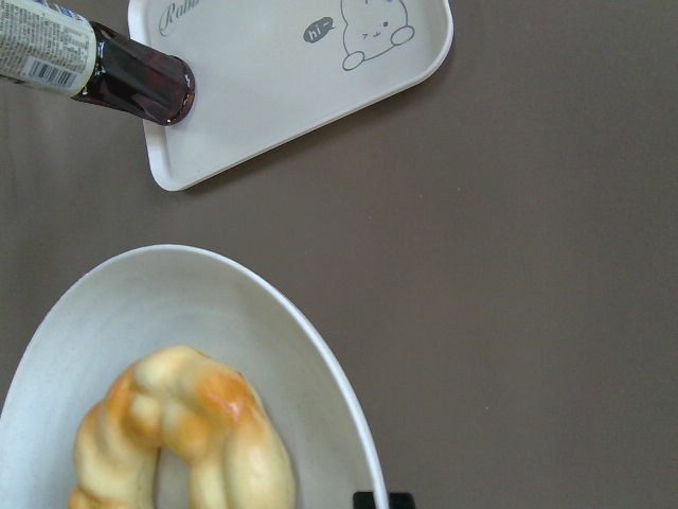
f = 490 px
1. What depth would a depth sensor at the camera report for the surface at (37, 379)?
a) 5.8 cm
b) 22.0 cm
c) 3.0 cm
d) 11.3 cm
b
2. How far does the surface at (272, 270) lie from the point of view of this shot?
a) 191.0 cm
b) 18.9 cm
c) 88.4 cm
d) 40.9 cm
d
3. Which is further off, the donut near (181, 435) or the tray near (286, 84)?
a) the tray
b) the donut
a
